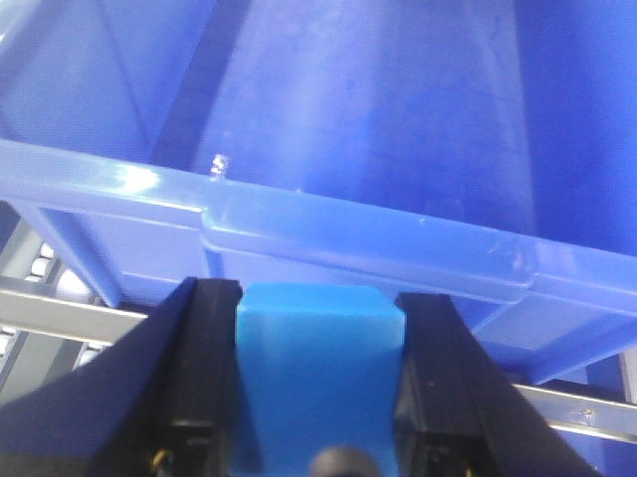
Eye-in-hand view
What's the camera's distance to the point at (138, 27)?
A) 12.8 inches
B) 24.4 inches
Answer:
A)
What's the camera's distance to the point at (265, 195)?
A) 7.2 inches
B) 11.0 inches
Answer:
A)
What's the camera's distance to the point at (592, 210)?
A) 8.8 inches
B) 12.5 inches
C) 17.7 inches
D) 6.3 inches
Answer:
B)
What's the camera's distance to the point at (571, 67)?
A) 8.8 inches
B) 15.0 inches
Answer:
B)
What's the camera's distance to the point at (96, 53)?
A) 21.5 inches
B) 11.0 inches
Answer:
B)
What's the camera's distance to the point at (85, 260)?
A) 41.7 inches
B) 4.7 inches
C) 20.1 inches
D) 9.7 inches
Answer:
D)
